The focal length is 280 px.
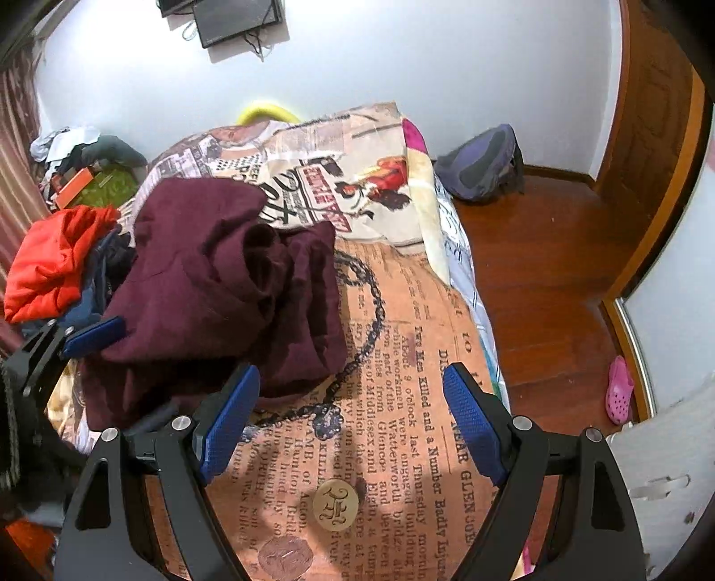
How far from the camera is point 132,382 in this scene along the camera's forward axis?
0.12 metres

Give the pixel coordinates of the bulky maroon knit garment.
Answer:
(224,286)

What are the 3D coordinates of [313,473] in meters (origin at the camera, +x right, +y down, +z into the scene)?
(-0.025, 0.128, 0.167)

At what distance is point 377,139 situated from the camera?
0.57 metres

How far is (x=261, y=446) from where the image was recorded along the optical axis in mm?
178

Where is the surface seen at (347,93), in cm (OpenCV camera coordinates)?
(-0.6, -100.4, 109.8)

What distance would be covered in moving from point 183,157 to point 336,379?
725mm

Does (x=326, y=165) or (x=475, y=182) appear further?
(x=475, y=182)

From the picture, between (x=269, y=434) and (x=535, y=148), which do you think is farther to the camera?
(x=535, y=148)

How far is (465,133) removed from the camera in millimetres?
1233

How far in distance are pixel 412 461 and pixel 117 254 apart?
0.56 m

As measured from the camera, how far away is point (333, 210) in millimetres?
469

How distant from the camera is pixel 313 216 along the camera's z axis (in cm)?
44.6

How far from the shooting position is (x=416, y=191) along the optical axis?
0.52 metres

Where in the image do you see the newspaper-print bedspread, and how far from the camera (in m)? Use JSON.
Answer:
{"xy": [402, 358], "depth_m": 0.236}

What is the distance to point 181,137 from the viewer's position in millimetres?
1193

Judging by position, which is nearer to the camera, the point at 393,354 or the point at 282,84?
the point at 393,354

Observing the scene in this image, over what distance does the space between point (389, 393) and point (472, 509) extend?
0.12 m

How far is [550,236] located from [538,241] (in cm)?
10.2
